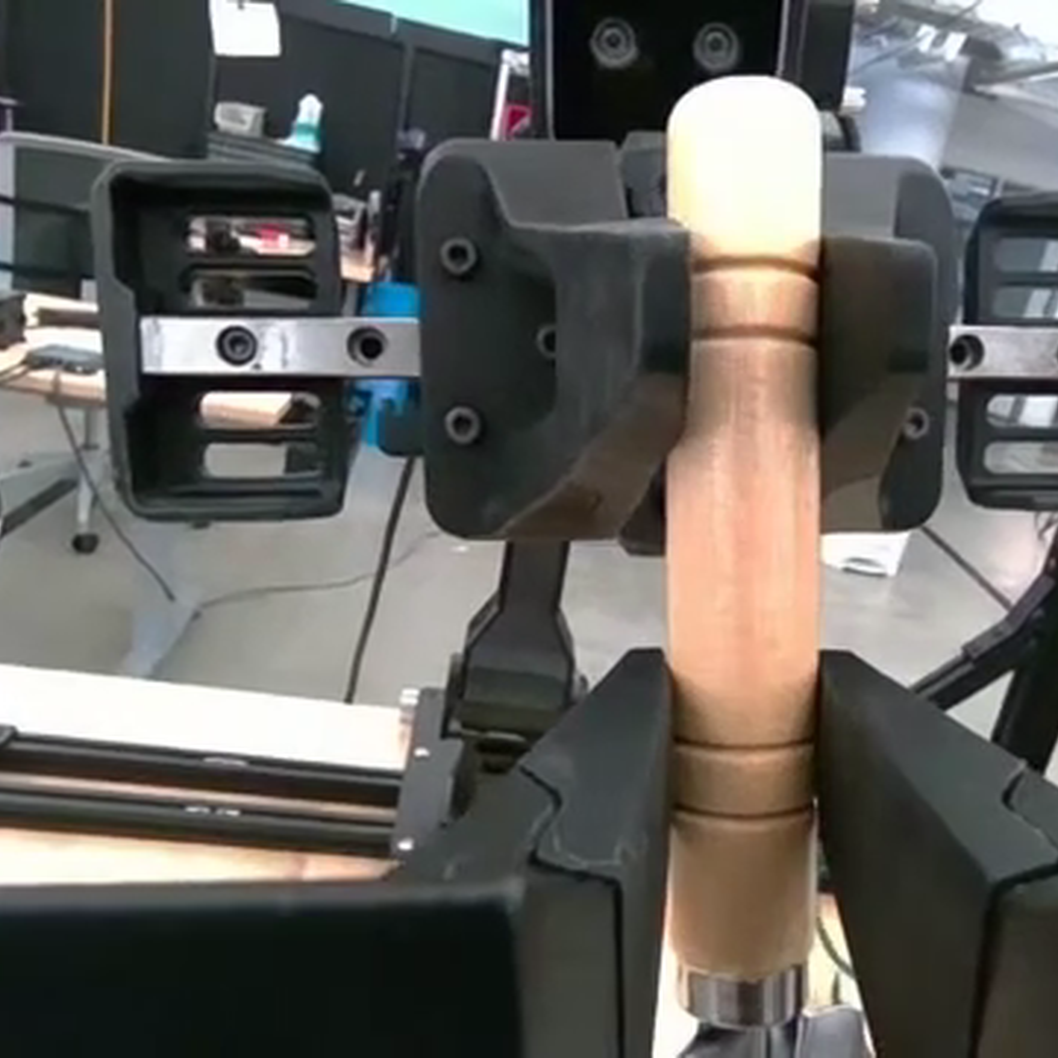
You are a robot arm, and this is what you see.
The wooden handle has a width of 0.6 in.
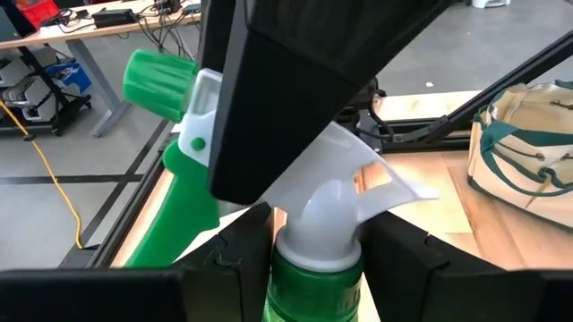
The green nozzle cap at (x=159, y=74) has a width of 0.6 in.
